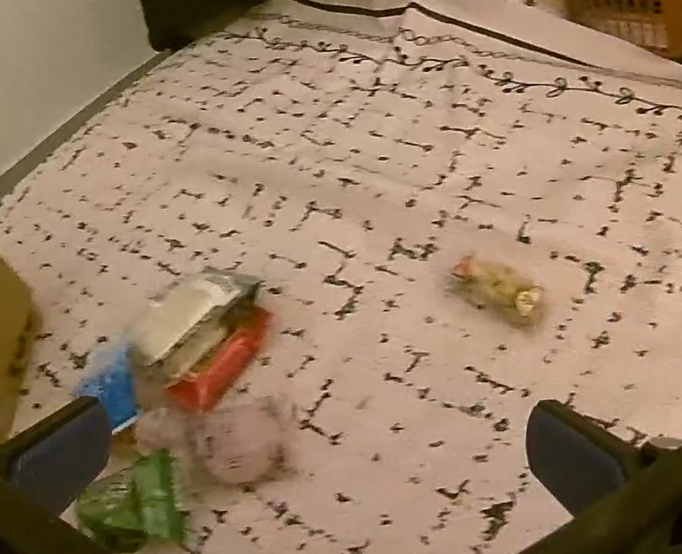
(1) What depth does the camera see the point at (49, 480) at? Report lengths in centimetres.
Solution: 9.5 centimetres
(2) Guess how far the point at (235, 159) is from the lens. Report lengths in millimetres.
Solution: 435 millimetres
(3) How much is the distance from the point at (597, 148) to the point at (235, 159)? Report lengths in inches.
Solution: 9.4 inches
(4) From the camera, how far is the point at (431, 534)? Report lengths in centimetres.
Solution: 24.2 centimetres
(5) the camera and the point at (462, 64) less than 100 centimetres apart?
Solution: yep
